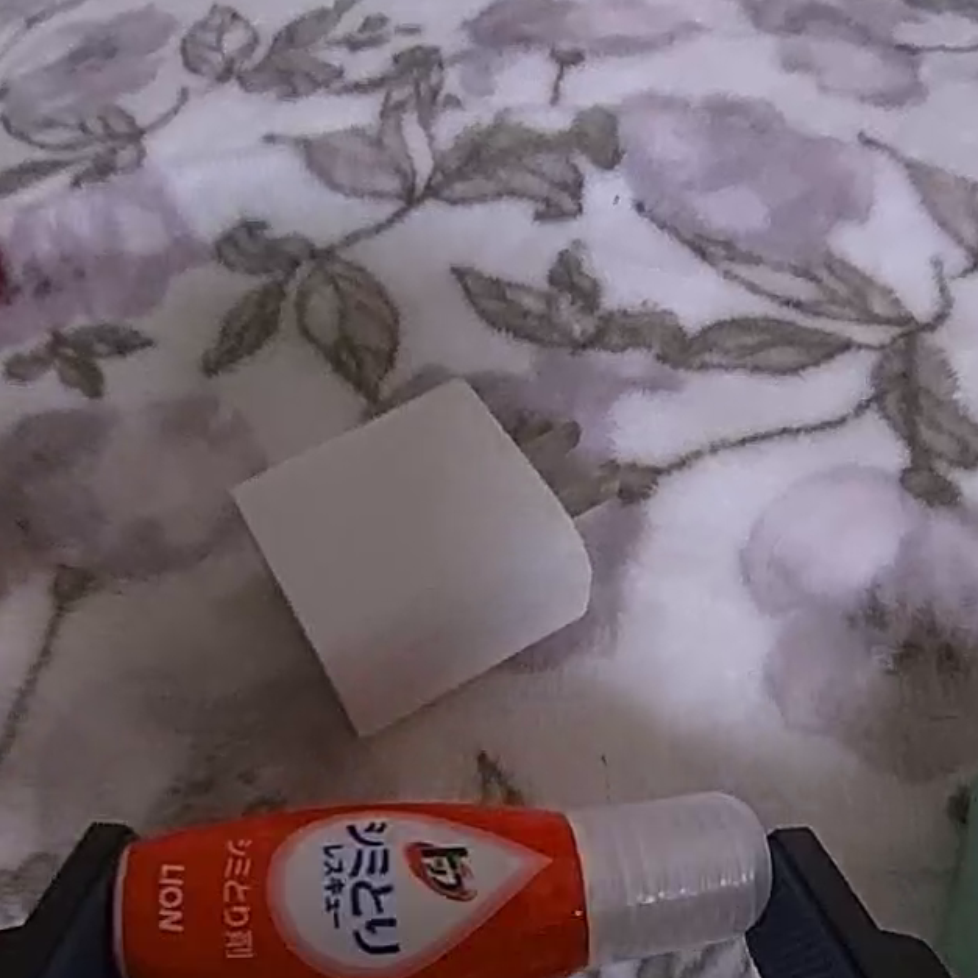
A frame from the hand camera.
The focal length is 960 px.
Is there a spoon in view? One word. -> No
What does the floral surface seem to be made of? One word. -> Fabric
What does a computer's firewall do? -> Blocks unwanted network traffic
Does the white block at (407,557) stretch wider than 3 cm? -> yes
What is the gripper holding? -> It is holding an orange-red bottle with a clear cap and Japanese writing.
